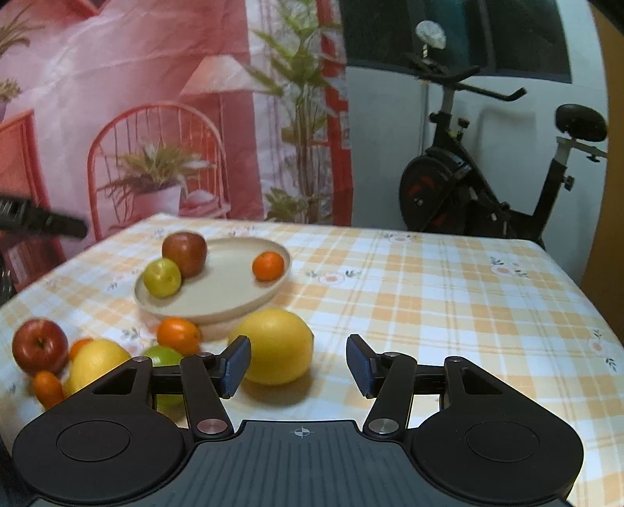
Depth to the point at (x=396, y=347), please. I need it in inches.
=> 9.3 in.
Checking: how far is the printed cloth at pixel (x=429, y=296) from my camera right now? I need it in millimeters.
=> 296 mm.
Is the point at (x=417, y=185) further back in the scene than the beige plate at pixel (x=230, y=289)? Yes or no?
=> Yes.
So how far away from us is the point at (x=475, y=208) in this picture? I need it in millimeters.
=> 1055 mm.
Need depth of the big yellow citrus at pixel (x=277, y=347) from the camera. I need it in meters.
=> 0.187 m.
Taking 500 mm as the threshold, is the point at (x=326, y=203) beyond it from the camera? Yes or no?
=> Yes.
